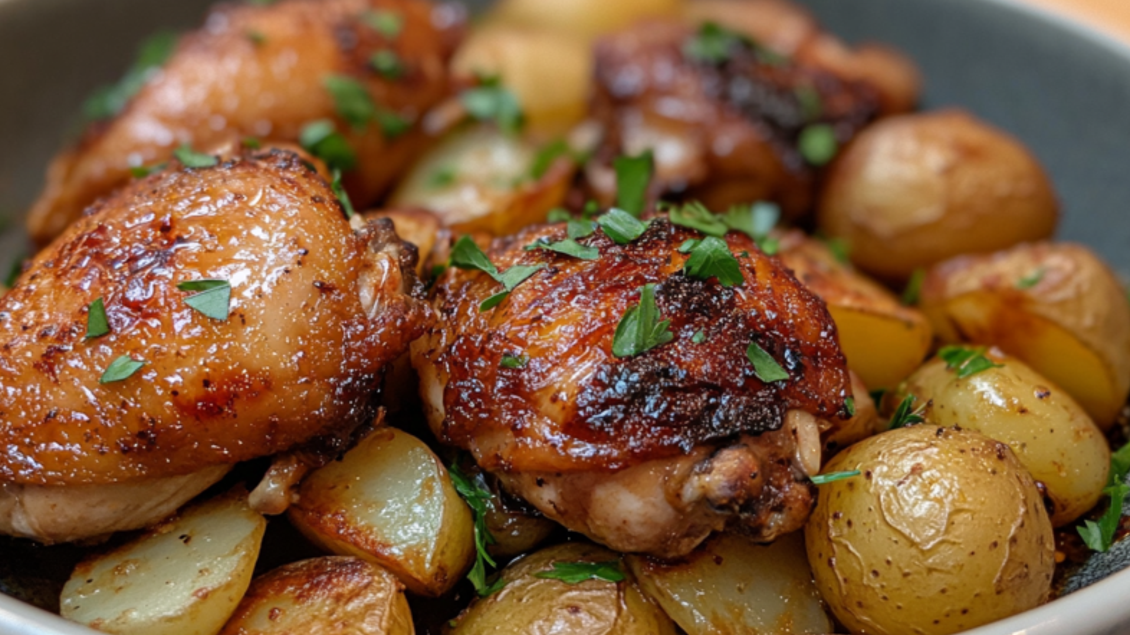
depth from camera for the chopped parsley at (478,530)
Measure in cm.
about 25.5 cm

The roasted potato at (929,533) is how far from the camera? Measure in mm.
about 241 mm

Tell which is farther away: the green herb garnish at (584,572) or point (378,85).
point (378,85)

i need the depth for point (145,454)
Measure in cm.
about 23.6 cm

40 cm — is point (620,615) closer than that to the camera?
yep

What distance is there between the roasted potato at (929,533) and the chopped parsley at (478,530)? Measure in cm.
about 8.1 cm

